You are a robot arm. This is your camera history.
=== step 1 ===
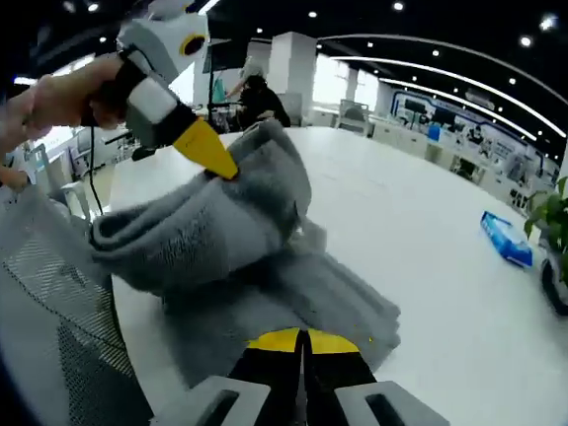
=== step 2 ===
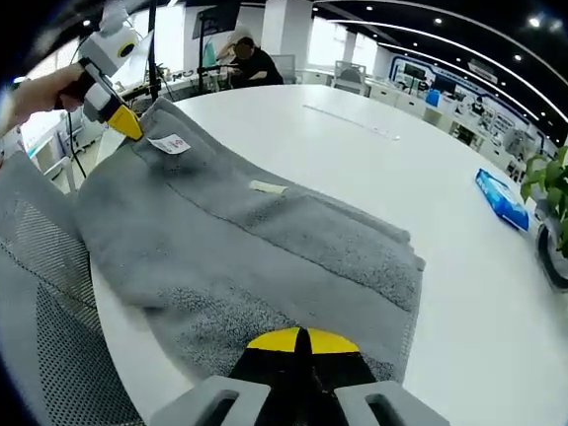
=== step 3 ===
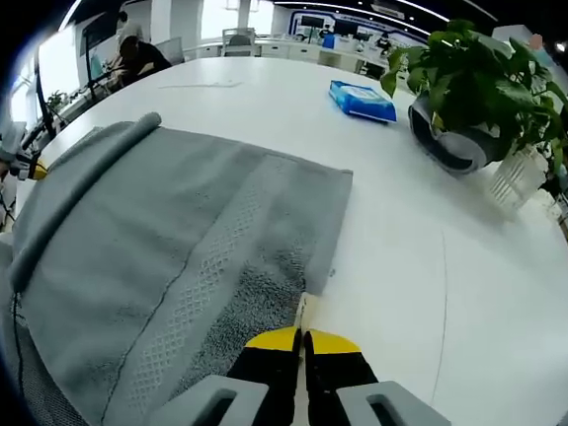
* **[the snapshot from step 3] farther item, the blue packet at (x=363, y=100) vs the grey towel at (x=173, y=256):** the blue packet
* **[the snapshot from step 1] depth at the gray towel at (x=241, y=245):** 13.1cm
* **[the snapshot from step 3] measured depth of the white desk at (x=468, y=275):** 14.0cm
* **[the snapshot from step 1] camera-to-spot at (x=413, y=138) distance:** 215.6cm
